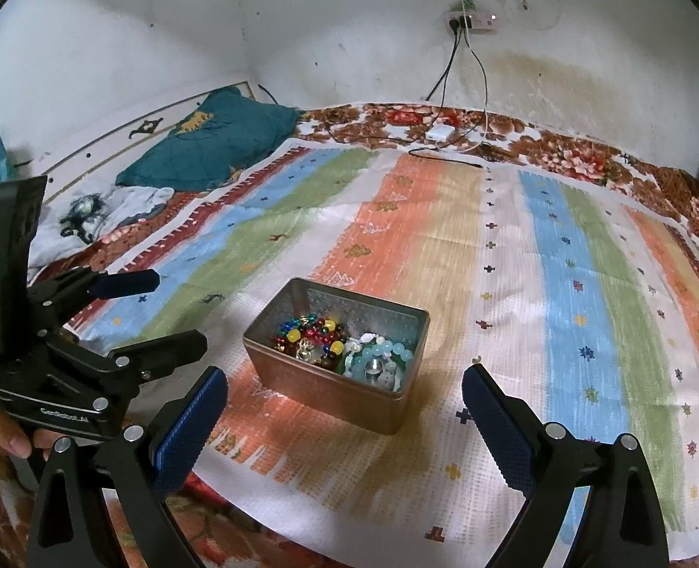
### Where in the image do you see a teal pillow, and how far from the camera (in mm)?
(215, 142), 733 mm

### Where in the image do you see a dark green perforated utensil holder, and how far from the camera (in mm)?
This image doesn't seem to have a dark green perforated utensil holder in it.

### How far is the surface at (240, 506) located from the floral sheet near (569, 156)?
Looks like 1106 mm.

